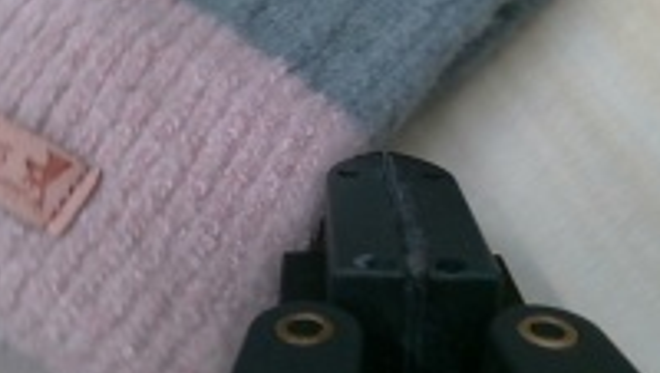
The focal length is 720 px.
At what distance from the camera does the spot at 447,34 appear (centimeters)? ~12.1 centimeters
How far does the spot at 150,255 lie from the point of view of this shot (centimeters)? ~10.1 centimeters
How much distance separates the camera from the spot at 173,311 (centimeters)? ~9.9 centimeters
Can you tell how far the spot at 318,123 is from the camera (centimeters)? ~10.9 centimeters
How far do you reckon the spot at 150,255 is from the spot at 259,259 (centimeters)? ~1.8 centimeters
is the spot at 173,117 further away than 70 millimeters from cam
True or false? True
